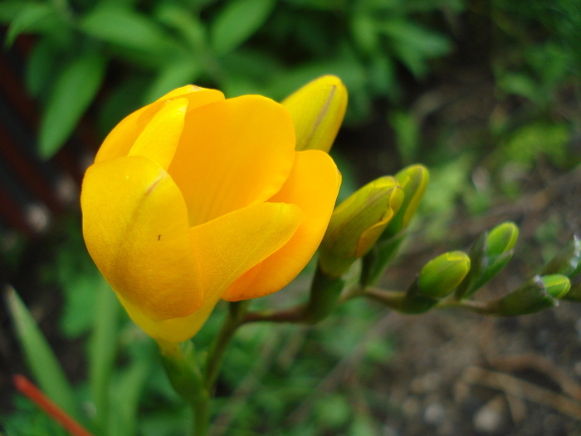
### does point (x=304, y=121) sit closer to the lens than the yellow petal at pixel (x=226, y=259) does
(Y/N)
N

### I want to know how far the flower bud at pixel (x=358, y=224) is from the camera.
134 mm

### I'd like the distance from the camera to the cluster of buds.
141 mm

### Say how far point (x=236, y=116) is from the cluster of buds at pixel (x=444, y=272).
55 mm

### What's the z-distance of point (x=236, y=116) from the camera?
134 mm

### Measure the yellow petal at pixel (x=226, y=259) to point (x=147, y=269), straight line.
14 mm

